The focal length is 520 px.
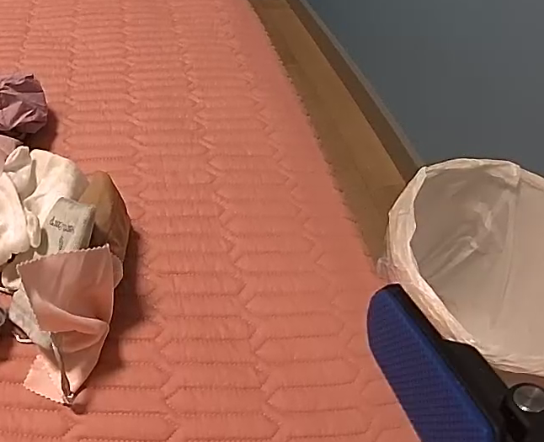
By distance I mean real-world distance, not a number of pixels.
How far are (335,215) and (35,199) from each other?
0.825 feet

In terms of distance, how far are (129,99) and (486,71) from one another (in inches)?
28.06

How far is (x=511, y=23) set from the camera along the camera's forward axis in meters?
0.815

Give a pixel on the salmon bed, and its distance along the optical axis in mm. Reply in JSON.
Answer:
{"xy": [146, 64], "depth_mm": 559}

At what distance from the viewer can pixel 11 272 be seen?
0.341 metres

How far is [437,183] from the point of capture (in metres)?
0.493

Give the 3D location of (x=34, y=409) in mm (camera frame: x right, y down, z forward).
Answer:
(-145, 128, 295)

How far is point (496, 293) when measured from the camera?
0.590 m

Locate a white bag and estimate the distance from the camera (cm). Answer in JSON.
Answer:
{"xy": [512, 266], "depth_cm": 56.2}

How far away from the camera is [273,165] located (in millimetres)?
478

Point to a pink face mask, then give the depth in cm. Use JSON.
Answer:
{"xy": [74, 304], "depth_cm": 29.6}

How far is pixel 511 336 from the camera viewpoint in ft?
1.878

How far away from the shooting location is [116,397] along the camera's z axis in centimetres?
31.1

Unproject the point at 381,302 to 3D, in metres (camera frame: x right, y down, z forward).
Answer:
(0.025, 0.018, 0.114)

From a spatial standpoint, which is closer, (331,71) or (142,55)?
(142,55)

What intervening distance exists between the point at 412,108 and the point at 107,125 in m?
0.883

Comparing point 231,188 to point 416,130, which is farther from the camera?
point 416,130

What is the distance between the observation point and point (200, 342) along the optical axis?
0.350m

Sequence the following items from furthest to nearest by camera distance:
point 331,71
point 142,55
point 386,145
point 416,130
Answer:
point 331,71 → point 386,145 → point 416,130 → point 142,55

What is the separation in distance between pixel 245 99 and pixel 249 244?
0.194m
